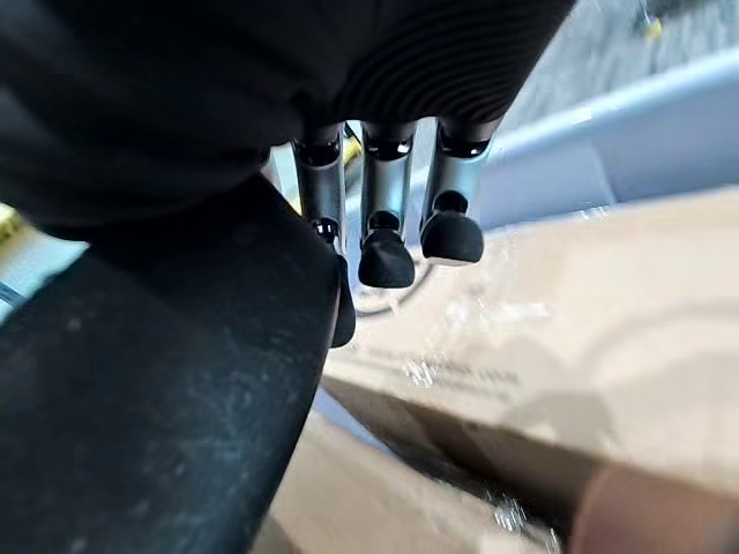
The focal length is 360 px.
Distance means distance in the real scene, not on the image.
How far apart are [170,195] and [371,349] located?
0.610 feet

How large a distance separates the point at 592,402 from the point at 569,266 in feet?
0.222

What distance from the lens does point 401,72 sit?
0.217 ft

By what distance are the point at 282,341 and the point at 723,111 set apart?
255mm

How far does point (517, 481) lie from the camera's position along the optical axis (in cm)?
16.6

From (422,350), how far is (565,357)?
0.073 metres

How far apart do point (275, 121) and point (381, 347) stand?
0.595 ft

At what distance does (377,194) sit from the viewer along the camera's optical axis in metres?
0.131

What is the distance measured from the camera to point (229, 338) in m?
0.063

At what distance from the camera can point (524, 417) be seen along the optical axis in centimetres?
14.1

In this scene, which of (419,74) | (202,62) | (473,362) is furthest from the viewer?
(473,362)

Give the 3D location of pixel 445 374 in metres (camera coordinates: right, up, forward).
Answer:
(0.046, -0.040, 0.181)

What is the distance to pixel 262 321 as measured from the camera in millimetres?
68

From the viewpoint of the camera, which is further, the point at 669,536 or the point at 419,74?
the point at 669,536

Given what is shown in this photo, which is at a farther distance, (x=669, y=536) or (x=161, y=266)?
(x=669, y=536)

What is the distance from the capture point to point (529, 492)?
0.543 feet

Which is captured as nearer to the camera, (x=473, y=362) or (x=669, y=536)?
(x=669, y=536)

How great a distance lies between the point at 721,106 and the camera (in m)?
0.182

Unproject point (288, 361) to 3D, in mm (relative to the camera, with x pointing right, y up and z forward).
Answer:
(-12, -13, 69)

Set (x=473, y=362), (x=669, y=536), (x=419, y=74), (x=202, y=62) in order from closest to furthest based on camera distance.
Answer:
(x=202, y=62) → (x=419, y=74) → (x=669, y=536) → (x=473, y=362)

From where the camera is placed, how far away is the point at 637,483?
10.9 cm

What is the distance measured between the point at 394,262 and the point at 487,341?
0.078m

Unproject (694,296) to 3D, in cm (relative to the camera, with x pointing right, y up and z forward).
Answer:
(11.9, 0.0, 12.6)
